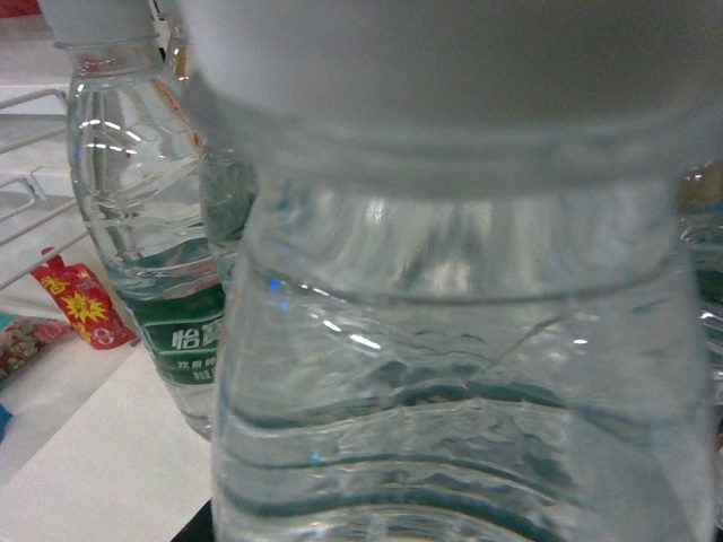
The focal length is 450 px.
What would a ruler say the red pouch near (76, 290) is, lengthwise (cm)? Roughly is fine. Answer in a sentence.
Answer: Along its longest axis, the red pouch near (76, 290) measures 16cm.
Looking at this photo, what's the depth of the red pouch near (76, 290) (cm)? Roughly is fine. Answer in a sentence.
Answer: Along the camera's viewing axis, the red pouch near (76, 290) is 62cm out.
